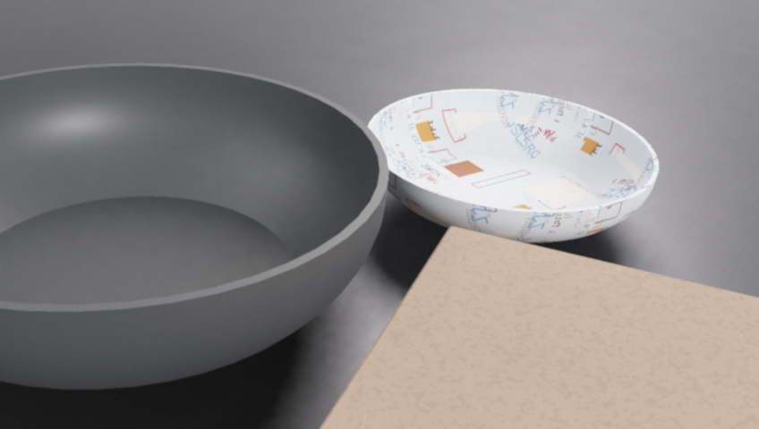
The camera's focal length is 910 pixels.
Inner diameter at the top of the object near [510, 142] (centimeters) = 10.5cm
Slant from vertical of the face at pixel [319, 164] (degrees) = 26 deg
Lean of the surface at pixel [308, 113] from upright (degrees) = 5 deg
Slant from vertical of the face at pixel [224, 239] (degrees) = 90 deg
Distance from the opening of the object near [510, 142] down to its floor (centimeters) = 2.1cm
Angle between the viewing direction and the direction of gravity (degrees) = 61 deg
